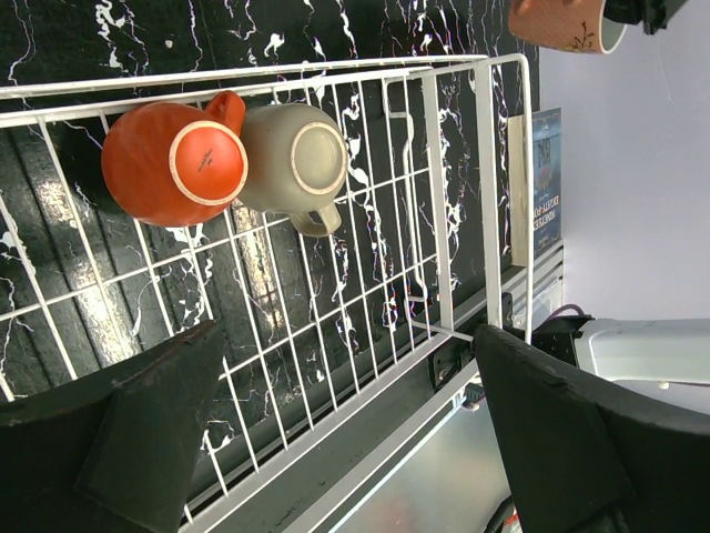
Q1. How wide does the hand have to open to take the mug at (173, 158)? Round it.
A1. 7 cm

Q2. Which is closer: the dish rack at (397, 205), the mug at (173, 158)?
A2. the mug

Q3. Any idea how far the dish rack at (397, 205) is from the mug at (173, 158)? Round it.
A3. 29 cm

